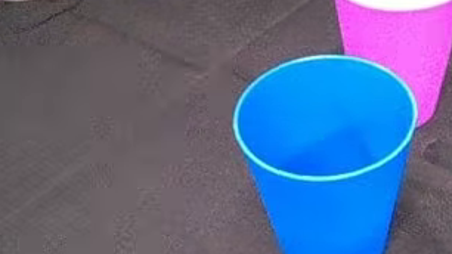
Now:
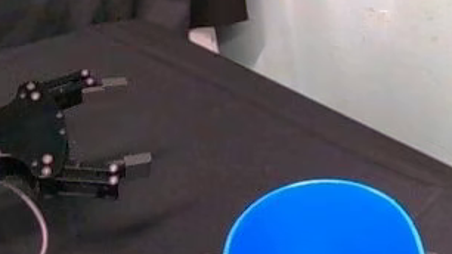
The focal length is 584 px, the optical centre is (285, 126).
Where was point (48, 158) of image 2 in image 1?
out of view
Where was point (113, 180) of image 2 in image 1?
out of view
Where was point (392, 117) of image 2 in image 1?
out of view
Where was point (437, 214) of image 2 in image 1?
out of view
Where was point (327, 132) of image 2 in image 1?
out of view
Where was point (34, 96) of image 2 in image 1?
out of view
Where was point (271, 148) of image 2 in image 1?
out of view
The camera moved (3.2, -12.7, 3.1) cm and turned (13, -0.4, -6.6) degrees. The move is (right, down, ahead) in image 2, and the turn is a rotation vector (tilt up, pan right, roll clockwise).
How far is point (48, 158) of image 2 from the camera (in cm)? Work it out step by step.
Same point in image 1: out of view, so can't triangulate
Estimated depth ≈ 37.9 cm
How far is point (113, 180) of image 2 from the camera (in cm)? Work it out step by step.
Same point in image 1: out of view, so can't triangulate
Estimated depth ≈ 38.3 cm
